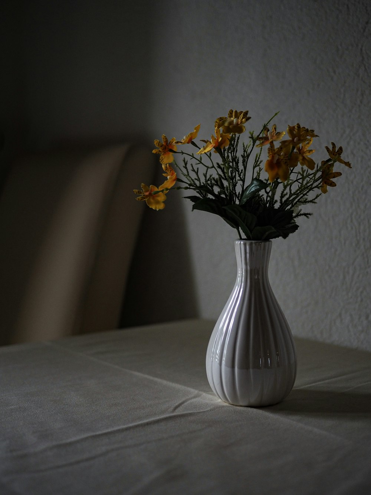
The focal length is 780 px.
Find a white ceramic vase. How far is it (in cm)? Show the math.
Pixel: (252, 337)
Edge pixels: (250, 406), (252, 241)
Apparent size = √((252 − 250)² + (406 − 241)²) = 165 px
Physical size ≈ 17.4 cm
Depth = focal length × physical size ÷ apparent size = 780 × 17.4 ÷ 165 = 82.3 cm
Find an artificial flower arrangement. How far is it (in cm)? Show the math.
Pixel: (242, 182)
Edge pixels: (134, 190), (351, 166)
Apparent size = √((351 − 134)² + (190 − 166)²) = 218 px
Physical size ≈ 22.9 cm
Depth = focal length × physical size ÷ apparent size = 780 × 22.9 ÷ 218 = 81.9 cm
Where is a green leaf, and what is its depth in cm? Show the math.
Pixel: (214, 209)
Edge pixels: (189, 196), (238, 223)
Apparent size = √((238 − 189)² + (223 − 196)²) = 56 px
Physical size ≈ 5.8 cm
Depth = focal length × physical size ÷ apparent size = 780 × 5.8 ÷ 56 = 80.8 cm
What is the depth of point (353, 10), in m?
1.077
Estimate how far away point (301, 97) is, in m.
1.159
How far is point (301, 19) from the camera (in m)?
1.145
